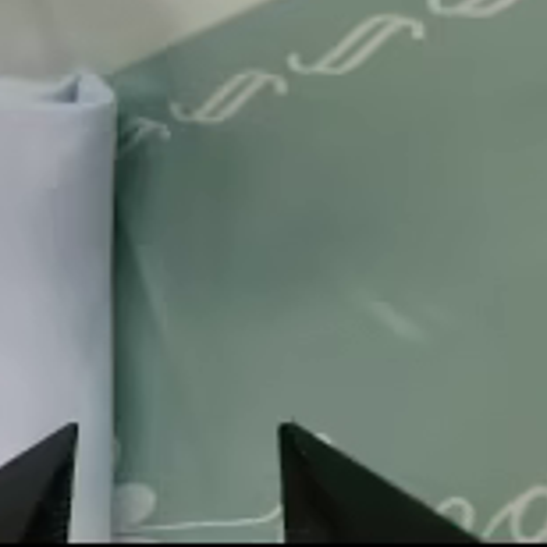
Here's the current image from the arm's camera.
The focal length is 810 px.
What's the distance from my viewpoint to the surface at <190, 477>? -> Close to 25.5 centimetres.
Need to know if the surface at <136, 420> is further from the camera than the surface at <484, 253>. True or false? -> true
From the camera, how far is the surface at <15, 374>? -> It's roughly 25.3 centimetres from the lens.
